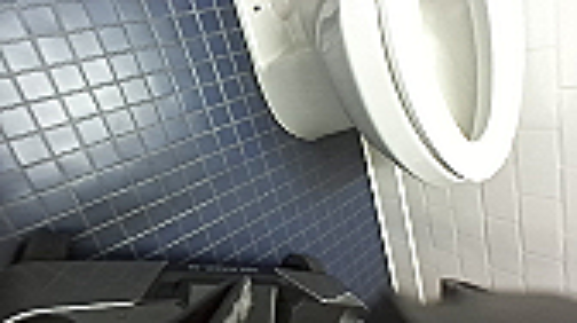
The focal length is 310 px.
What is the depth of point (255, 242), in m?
0.824
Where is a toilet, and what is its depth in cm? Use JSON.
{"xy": [396, 70], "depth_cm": 41.0}
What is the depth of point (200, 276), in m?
0.531
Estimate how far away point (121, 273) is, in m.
0.460
